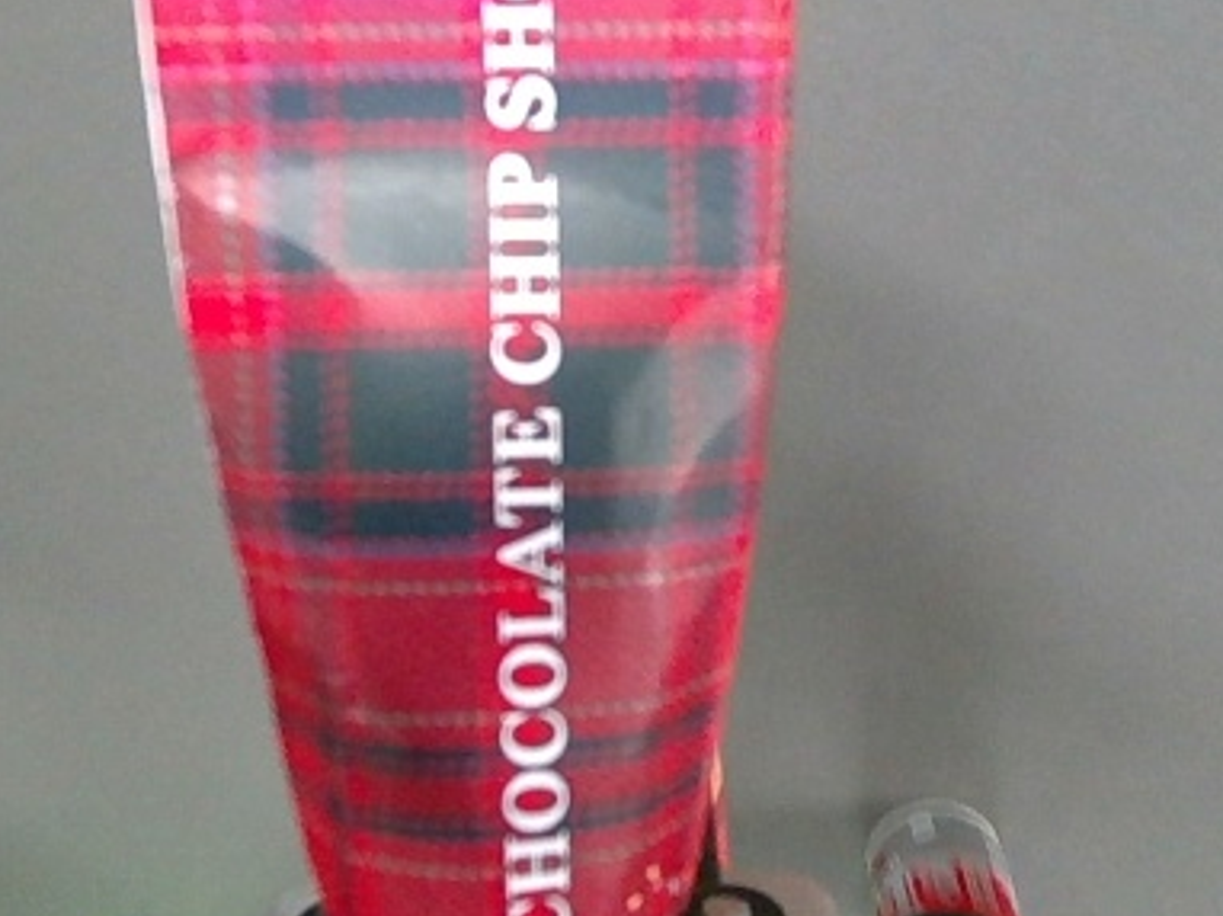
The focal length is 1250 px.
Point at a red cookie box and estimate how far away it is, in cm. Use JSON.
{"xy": [481, 357], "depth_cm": 8.0}
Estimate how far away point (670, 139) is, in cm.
8.0
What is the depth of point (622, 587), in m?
0.09
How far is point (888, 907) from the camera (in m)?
0.44
